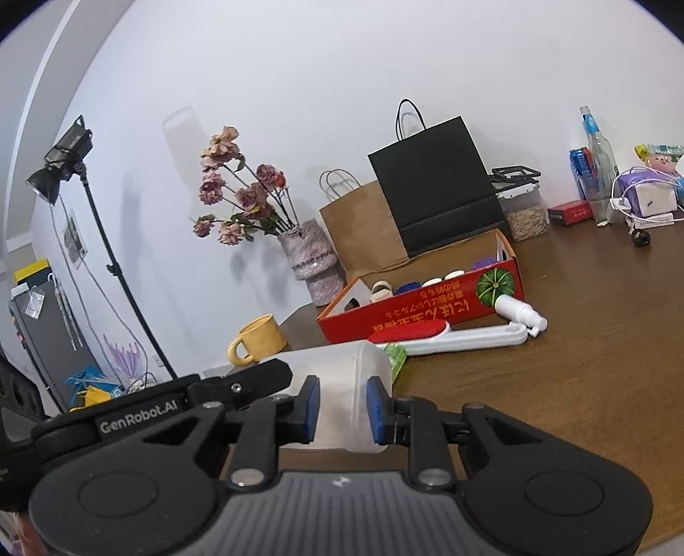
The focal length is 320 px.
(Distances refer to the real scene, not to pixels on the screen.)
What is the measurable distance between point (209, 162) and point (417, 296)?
0.664 meters

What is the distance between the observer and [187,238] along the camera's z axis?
3.894ft

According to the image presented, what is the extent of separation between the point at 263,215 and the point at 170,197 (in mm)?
641

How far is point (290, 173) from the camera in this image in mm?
918

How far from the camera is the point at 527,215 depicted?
63.6cm

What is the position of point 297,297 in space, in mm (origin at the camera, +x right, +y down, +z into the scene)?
(-159, -41, 1105)

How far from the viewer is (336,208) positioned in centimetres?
87.0

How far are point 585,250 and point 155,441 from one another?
0.637 m

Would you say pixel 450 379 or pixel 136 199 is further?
pixel 136 199

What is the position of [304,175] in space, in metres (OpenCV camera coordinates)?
(-0.117, -0.405, 0.906)

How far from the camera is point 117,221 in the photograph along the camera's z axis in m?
1.332

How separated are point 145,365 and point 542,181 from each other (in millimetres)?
2229

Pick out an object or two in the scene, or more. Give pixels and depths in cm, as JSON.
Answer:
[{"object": "white spray bottle", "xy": [519, 312], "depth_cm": 35.0}]

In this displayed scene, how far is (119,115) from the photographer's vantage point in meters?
1.050

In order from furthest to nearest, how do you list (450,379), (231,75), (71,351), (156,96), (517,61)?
(71,351) → (156,96) → (231,75) → (517,61) → (450,379)

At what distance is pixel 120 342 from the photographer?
182.9 centimetres

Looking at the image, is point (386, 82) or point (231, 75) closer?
point (386, 82)

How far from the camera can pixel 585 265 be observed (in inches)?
15.97
